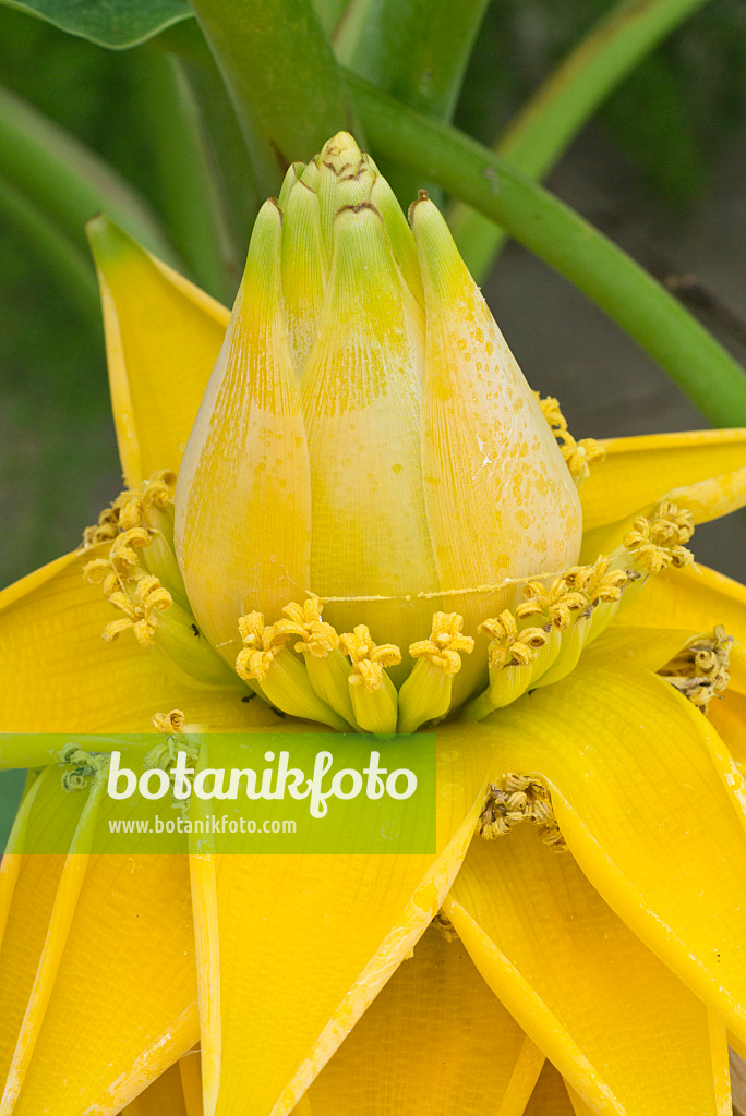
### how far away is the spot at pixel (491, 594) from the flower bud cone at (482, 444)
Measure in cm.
3.6 cm

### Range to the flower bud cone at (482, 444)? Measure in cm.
33.9 cm

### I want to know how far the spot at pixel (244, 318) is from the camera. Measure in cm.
33.5 cm

